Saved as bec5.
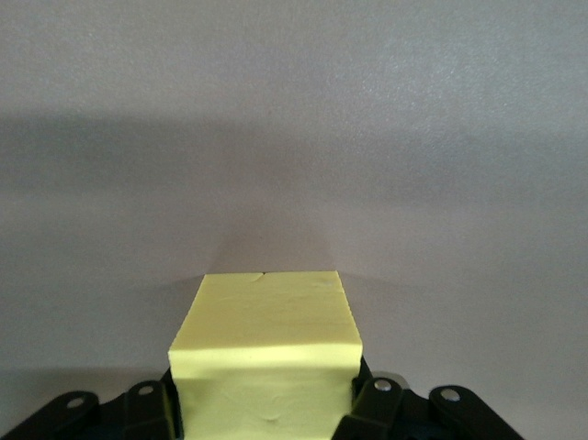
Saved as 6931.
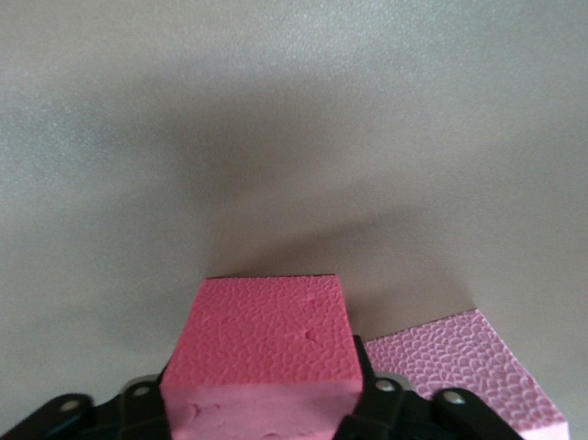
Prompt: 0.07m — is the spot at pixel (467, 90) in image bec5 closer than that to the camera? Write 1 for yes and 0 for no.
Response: 0

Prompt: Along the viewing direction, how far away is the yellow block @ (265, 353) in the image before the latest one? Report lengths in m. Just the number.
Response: 0.110

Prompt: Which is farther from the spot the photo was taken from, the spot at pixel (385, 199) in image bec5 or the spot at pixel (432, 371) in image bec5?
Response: spot at pixel (432, 371) in image bec5

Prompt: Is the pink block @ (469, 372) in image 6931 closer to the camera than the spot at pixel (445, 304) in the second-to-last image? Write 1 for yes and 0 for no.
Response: 1

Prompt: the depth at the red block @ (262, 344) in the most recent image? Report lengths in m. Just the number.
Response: 0.117

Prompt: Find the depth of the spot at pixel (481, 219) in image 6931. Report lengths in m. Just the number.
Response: 0.147

